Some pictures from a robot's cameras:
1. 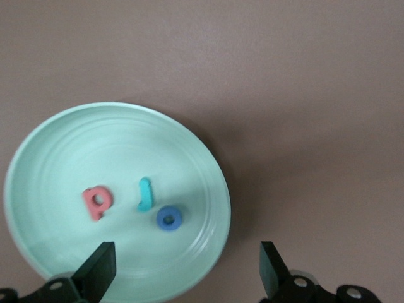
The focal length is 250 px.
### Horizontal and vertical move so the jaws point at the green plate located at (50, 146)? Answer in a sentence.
That's 0.123 m left and 0.065 m up.

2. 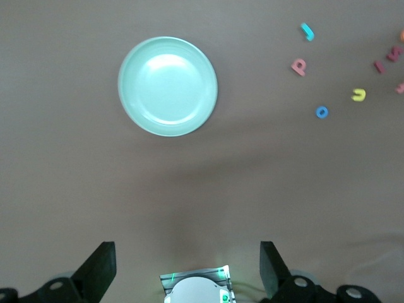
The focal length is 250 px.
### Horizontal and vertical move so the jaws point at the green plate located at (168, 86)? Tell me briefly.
Just 0.064 m left and 0.172 m up.

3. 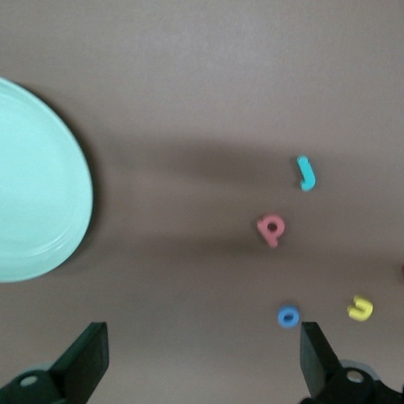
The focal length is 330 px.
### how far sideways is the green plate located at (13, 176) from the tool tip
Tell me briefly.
0.192 m left, more or less.

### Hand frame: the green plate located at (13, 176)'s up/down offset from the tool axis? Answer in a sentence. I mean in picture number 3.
It's 0.076 m up.

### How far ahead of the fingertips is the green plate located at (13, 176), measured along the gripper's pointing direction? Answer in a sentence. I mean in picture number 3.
That'd be 0.151 m.

